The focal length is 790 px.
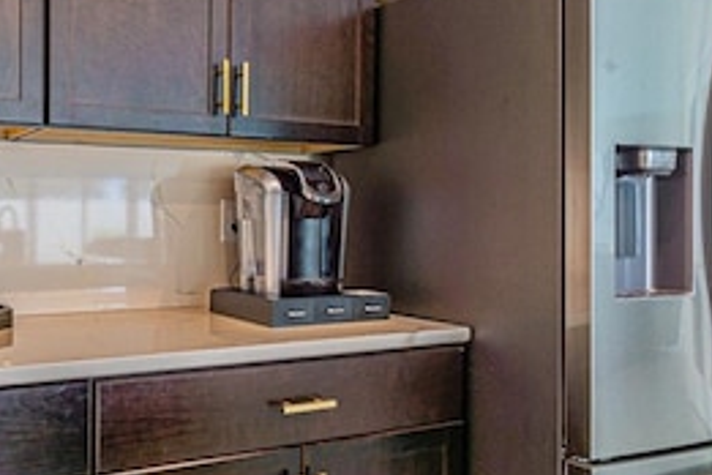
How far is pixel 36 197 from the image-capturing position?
197 centimetres

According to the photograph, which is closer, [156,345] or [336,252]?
[156,345]

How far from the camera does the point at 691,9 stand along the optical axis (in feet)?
6.25

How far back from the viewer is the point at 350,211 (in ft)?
7.68

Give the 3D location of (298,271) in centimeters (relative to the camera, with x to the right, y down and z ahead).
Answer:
(-16, 9, 202)

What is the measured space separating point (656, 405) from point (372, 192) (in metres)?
0.86

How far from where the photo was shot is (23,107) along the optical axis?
163 cm

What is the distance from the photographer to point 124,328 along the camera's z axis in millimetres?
1781

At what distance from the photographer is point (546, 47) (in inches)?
71.2

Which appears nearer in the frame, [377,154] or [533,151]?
[533,151]

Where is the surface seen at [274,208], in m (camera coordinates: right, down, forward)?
(-0.22, -0.07, 1.99)

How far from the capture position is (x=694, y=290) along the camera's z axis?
191 cm

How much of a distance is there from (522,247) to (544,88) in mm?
344

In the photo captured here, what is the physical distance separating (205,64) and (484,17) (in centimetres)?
66

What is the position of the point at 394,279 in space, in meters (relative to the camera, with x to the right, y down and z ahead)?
(0.08, 0.11, 2.23)

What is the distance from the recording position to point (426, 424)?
1.93 metres

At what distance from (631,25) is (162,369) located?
46.9 inches

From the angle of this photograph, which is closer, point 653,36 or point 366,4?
point 653,36

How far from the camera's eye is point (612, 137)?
5.85 ft

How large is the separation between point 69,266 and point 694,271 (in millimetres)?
1474

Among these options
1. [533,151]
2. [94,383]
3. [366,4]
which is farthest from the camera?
[366,4]

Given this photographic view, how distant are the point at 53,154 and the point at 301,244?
70cm

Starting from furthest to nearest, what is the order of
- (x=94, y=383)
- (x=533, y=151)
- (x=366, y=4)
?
1. (x=366, y=4)
2. (x=533, y=151)
3. (x=94, y=383)
